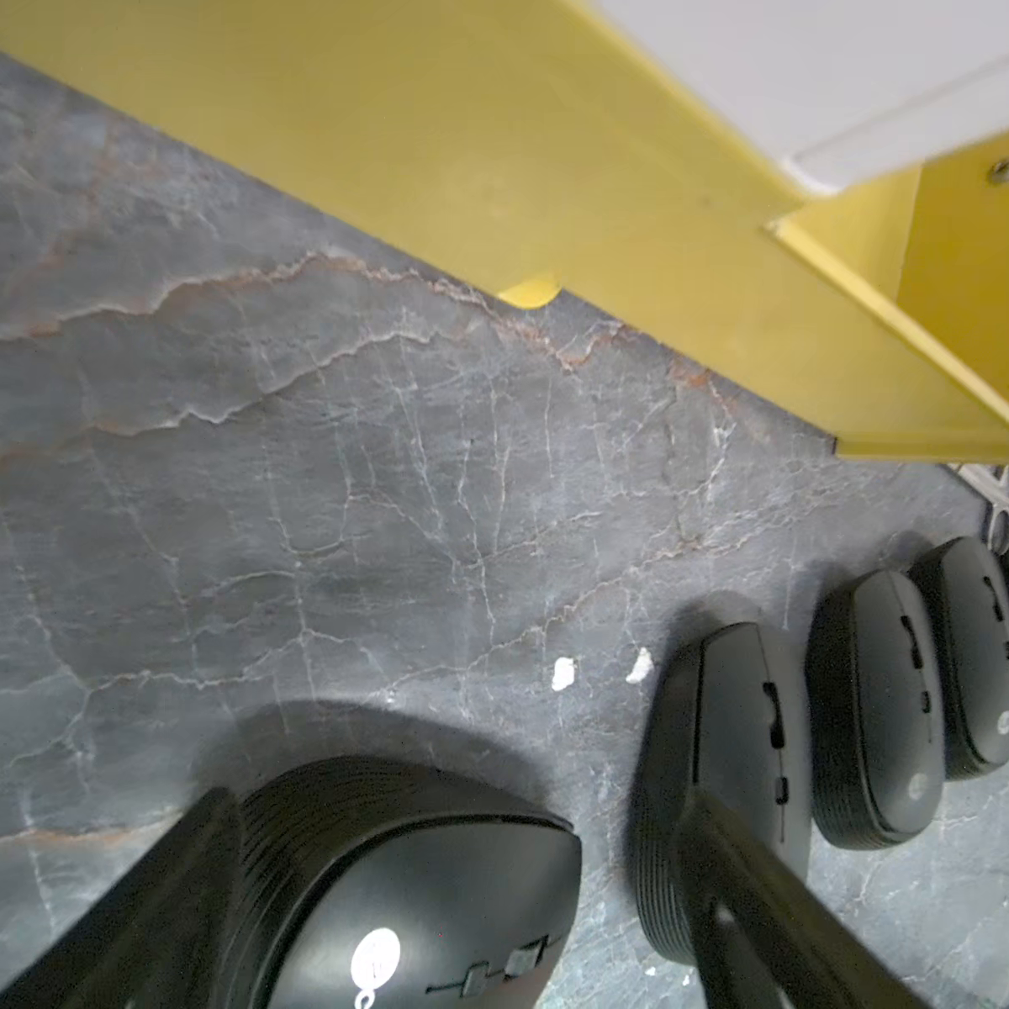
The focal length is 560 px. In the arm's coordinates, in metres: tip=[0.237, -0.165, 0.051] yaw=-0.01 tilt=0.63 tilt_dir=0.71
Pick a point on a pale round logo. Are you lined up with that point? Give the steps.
Pale round logo: pixel (376, 961)
Going straight down, the gripper lands at: (368, 719)
Error right in the picture: about -0.011 m
Error up in the picture: about -0.027 m
Picture right, in the arm's axes = (cos(yaw), sin(yaw)) = (cos(-0.01), sin(-0.01)) = (1.000, -0.010)
Picture up, in the arm's axes = (-sin(yaw), cos(yaw)) = (0.010, 1.000)
Move = error right * picture right + error up * picture up = -0.011 * (1.000, -0.010) + (-0.027) * (0.010, 1.000) = (-0.011, -0.027) m
Goal = tip + move = (0.237, -0.165) + (-0.011, -0.027) = (0.226, -0.192) m
Distance to move = sqrt((-0.011)^2 + (-0.027)^2) = 0.029 m
Lined up (within 0.02 m)? 0.029 >= 0.02, so no
